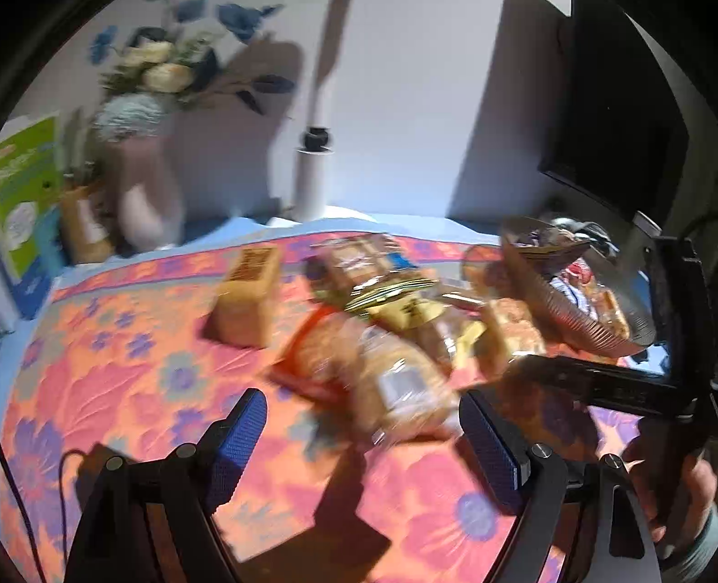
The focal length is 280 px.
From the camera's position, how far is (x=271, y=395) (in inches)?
7.01

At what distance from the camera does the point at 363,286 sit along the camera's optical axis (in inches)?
8.99

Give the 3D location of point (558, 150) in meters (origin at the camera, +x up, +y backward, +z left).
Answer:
(0.246, -0.337, -0.331)

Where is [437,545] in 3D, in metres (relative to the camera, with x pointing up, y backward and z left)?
(-0.147, -0.108, -0.047)

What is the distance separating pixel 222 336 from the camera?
0.199m

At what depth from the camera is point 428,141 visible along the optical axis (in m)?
0.402

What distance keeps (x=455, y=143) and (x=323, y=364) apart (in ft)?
1.408

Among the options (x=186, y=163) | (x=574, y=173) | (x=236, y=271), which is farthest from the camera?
(x=574, y=173)

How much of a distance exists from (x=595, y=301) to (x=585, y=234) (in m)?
0.276

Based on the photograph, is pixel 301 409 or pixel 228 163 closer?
pixel 301 409

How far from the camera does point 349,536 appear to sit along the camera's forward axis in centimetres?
11.1

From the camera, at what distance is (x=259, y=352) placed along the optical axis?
20.5 cm

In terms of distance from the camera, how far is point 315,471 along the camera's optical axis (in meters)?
0.141

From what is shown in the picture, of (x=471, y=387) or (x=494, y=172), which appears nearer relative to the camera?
(x=471, y=387)

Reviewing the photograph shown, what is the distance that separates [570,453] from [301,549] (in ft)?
0.723

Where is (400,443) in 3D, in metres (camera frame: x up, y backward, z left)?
(-0.099, -0.163, -0.027)

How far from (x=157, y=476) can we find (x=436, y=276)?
311 millimetres

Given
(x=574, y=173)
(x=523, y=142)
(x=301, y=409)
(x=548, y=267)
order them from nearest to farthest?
(x=301, y=409), (x=548, y=267), (x=574, y=173), (x=523, y=142)

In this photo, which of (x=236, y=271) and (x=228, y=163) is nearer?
(x=236, y=271)

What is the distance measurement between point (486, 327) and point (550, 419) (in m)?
0.107

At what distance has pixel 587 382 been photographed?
0.392 ft

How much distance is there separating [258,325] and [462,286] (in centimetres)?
21.2

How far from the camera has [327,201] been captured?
43.2 cm
